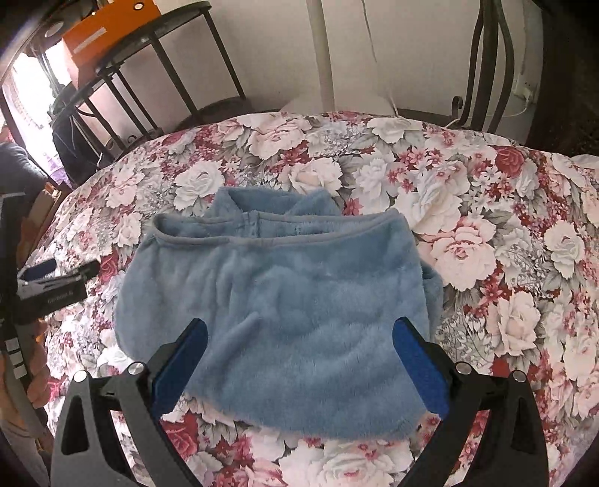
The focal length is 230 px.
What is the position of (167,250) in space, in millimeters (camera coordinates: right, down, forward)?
(-175, -5, 268)

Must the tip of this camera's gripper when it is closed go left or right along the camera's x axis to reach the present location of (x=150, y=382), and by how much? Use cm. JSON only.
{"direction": "left", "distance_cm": 5.4}

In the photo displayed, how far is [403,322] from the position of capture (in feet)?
0.325

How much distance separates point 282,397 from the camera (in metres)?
0.177

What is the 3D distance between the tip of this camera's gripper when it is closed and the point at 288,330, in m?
0.078

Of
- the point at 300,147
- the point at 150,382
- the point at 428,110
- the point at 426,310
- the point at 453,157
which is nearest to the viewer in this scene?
the point at 150,382

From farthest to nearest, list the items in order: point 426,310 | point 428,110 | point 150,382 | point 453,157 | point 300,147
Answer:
point 428,110
point 300,147
point 453,157
point 426,310
point 150,382

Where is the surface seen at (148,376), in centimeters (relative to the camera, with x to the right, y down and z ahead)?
(-5.5, 4.4, 6.1)

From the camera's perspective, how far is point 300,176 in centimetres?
28.9

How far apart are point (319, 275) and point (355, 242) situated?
48 mm

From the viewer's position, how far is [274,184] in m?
0.294

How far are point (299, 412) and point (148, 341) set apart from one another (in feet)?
0.637

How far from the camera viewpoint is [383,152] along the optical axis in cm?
26.2

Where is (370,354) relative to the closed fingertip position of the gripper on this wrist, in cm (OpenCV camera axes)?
(5.7, 4.7, 4.1)

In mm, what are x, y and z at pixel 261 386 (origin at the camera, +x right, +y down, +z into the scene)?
(-35, 122, 184)

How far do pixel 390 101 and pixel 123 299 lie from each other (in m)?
0.818

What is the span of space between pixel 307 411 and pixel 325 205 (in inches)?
8.17

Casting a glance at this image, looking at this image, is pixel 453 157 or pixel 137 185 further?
pixel 137 185

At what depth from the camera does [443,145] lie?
0.765 ft

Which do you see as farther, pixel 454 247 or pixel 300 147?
pixel 300 147

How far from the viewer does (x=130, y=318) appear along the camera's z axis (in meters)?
0.233

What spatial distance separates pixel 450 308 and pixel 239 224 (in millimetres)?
253

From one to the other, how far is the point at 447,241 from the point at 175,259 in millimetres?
328

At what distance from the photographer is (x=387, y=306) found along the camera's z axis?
0.615ft

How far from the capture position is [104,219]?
0.345m

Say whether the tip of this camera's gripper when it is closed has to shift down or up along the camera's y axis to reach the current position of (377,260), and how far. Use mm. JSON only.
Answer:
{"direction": "up", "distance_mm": 30}
